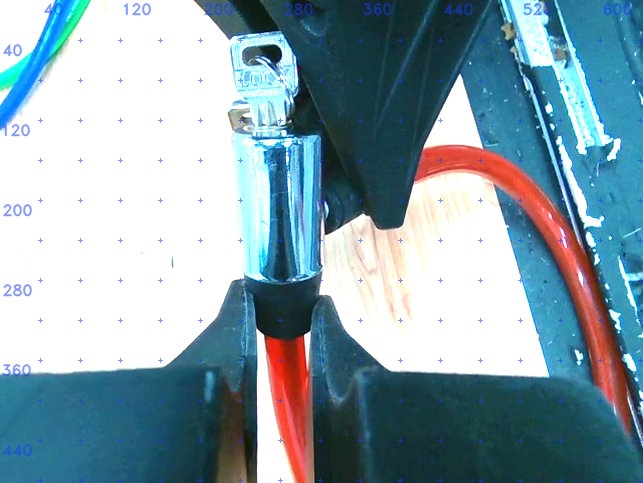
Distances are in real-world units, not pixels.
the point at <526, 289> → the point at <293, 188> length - 17 cm
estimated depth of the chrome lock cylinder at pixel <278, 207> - 11 cm
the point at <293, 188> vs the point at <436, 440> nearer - the point at <436, 440>
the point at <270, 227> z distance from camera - 11 cm
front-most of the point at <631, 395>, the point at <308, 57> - the point at <308, 57>
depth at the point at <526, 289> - 23 cm
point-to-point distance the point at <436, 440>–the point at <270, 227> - 8 cm
